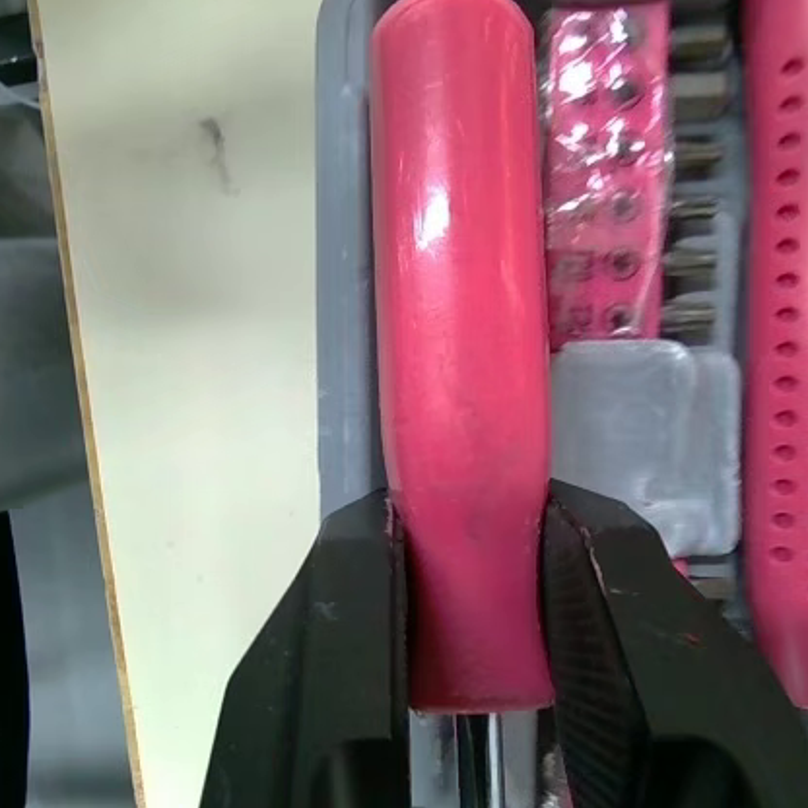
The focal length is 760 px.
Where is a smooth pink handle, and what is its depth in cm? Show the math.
Pixel: (455, 140)
Endpoints: (380, 349), (547, 343)
Apparent span = √((547 - 380)² + (349 - 343)²) = 167 px
Physical span ≈ 2.0 cm
Distance from the camera = focal length × physical span / apparent span = 760 × 2.0 / 167 = 9.1 cm
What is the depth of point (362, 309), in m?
0.112
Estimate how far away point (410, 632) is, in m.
0.087
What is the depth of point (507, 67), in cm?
8.9
